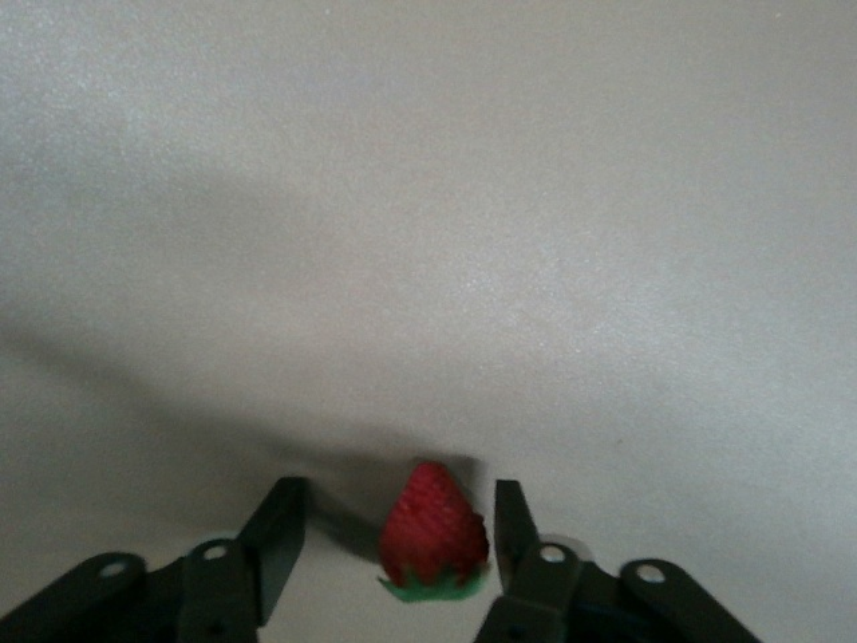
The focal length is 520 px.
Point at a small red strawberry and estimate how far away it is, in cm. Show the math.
Position in the image: (433, 548)
Edge pixels: (431, 462), (435, 599)
Span in pixels = √((435 - 431)² + (599 - 462)²) = 137 px
Real span ≈ 3.5 cm
Depth = focal length · real span / span in pixels = 520 · 3.5 / 137 = 13.3 cm
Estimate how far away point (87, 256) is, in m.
0.130
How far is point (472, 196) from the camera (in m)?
0.145
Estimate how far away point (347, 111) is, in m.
0.137
